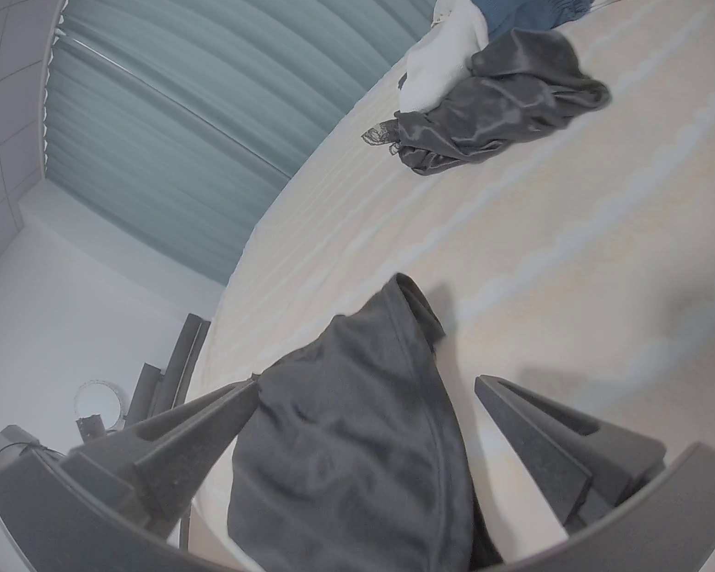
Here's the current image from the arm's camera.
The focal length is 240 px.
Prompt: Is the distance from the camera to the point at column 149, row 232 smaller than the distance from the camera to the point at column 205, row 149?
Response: No.

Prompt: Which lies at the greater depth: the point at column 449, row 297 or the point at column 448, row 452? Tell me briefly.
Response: The point at column 449, row 297, it's more distant.

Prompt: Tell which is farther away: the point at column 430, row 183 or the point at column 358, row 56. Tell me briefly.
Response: It's the point at column 358, row 56.

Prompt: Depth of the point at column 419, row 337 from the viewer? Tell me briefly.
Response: 5.3in from the camera.

